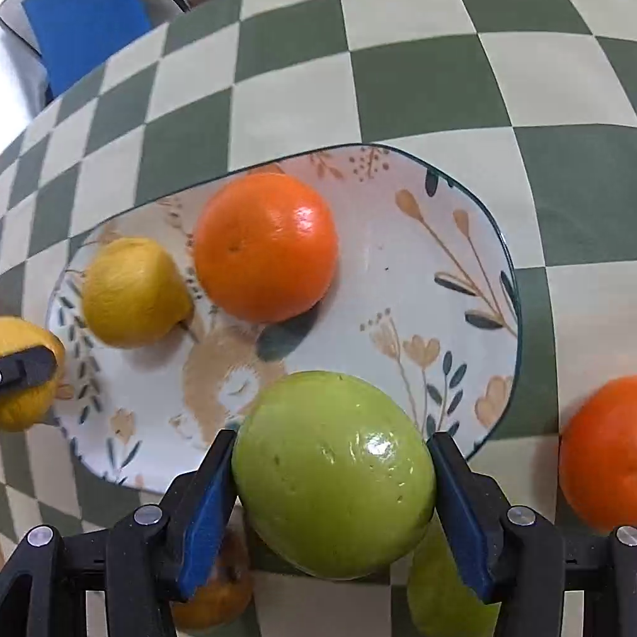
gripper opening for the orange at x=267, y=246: 5.8 cm
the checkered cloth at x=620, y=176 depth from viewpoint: 13.9 cm
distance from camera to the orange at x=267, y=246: 13.2 cm
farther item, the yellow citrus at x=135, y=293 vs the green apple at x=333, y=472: the yellow citrus
